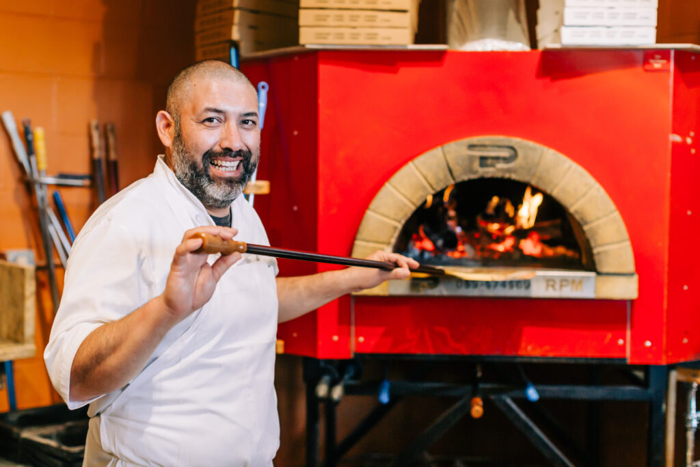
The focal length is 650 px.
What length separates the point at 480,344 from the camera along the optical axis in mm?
2557

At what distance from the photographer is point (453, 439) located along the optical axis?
358 cm

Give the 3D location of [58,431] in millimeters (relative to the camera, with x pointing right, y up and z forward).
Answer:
(-1214, -822, 2721)

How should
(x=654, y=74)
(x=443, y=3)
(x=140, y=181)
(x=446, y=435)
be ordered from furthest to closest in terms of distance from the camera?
(x=446, y=435) → (x=443, y=3) → (x=654, y=74) → (x=140, y=181)

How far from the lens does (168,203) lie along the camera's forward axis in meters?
1.60

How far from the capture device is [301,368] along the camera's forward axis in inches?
136

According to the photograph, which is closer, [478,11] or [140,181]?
[140,181]

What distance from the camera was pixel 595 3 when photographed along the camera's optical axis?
2.43 m

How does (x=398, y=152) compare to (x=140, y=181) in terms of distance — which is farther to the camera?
(x=398, y=152)

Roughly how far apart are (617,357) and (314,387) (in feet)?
3.92

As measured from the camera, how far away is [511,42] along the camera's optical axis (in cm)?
258

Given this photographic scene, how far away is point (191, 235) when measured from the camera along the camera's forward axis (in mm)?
1225

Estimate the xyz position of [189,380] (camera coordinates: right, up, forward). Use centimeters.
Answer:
(-38, -35, 154)

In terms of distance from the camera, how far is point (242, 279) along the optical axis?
5.55 ft

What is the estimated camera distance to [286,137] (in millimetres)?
2670

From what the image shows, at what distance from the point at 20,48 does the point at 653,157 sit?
2748 mm

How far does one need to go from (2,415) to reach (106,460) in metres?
1.49

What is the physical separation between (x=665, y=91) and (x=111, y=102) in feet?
8.18

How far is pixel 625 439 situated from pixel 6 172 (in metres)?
3.25

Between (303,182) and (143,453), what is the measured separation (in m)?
1.35

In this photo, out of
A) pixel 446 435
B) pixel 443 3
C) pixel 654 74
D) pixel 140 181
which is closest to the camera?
pixel 140 181

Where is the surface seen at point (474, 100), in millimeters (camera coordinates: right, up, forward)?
(479, 512, 2512)
